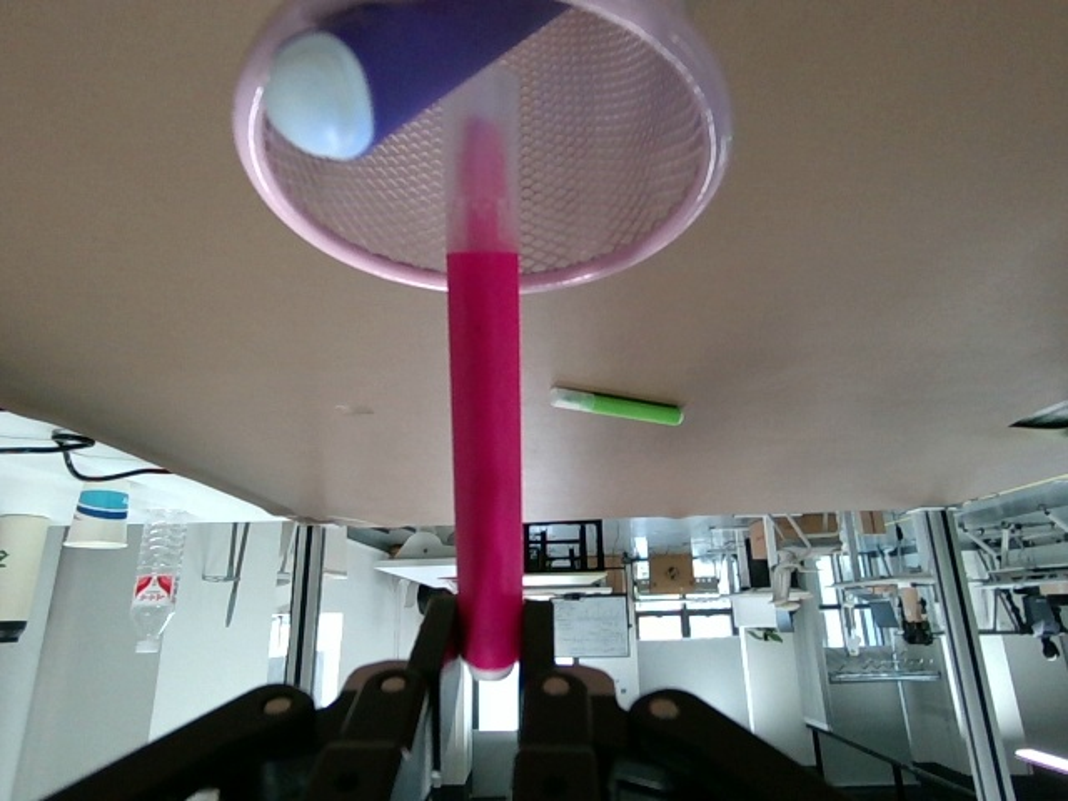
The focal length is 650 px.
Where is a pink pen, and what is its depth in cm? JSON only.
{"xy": [484, 107], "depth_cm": 12.0}
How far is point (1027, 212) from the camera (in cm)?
30.2
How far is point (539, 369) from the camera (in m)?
0.48
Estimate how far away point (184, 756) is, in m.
0.10
